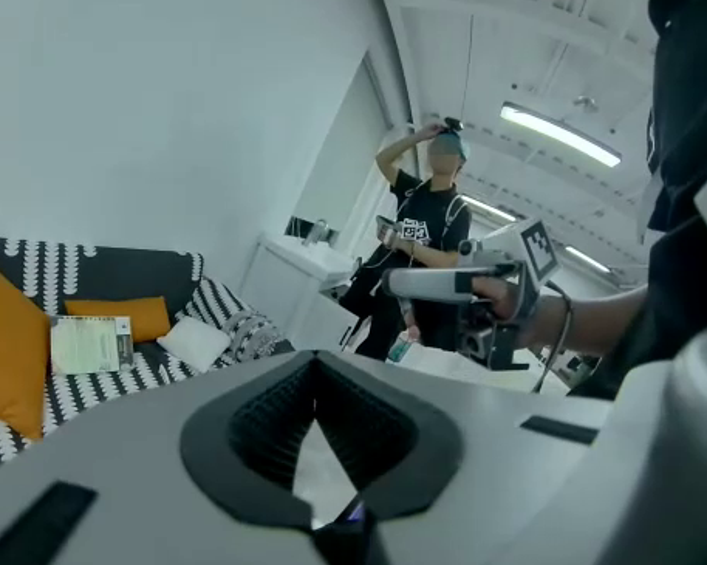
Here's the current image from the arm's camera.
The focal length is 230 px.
Measured from the camera, the closer of the point at 249,154 and the point at 480,123 is the point at 249,154.
The estimated depth of the point at 180,144 from the camera is 0.642 m.
The camera is separated from the point at 256,332 by 0.884 m.
The z-distance from the camera to the point at 347,200 is 2.707 m.
Relative to the camera, the point at 262,166 sits at a depth of 1.089 m.
The estimated depth of the point at 508,175 from the camera is 3.440 m.
